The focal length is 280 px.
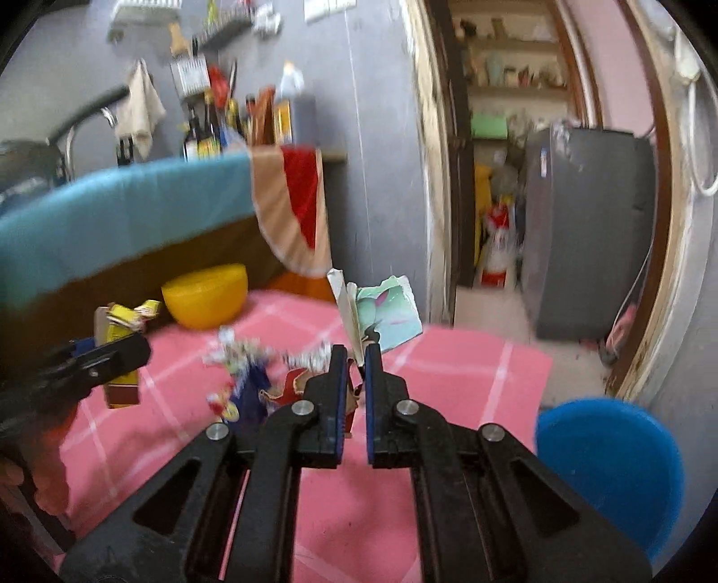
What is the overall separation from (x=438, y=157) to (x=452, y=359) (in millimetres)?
505

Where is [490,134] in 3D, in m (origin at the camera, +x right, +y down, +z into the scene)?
(0.808, -0.896, 1.314)

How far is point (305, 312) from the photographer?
15.32 inches

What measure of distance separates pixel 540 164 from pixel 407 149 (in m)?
0.660

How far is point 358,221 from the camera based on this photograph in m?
0.734

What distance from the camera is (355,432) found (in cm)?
19.8

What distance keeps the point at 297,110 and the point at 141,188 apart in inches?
15.43

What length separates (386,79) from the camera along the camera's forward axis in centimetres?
53.4

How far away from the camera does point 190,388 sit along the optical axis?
247 millimetres

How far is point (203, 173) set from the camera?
13.46 inches

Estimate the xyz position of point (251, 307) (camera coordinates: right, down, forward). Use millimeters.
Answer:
(-160, 35, 408)

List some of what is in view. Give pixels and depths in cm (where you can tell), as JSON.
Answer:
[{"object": "pale packet", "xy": [386, 314], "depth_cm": 14.7}, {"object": "blue bin", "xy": [615, 467]}, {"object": "pink table", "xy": [449, 372], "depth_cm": 24.3}]

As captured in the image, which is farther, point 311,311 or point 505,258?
point 505,258

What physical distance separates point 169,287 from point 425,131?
0.618 meters

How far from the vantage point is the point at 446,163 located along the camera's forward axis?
1.961 feet

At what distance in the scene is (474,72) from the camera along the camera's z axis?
127.3 centimetres

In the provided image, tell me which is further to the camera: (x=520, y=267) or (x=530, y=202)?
(x=520, y=267)

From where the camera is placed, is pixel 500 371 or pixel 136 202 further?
pixel 136 202
